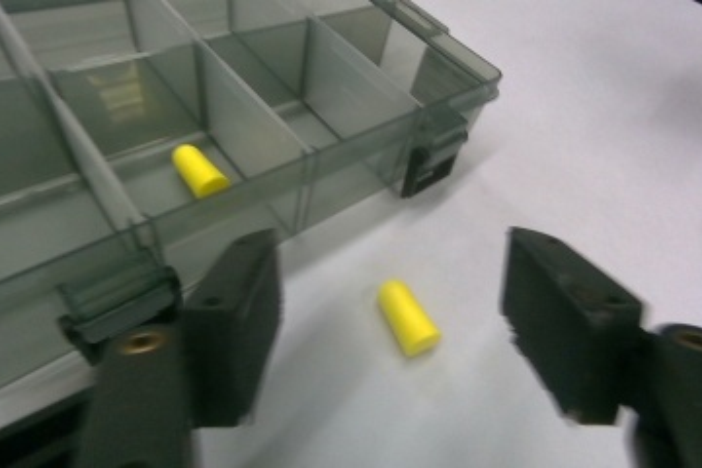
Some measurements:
The real width of the small yellow plug is roughly 1.2 cm.
The longest side of the small yellow plug is approximately 2.5 cm.
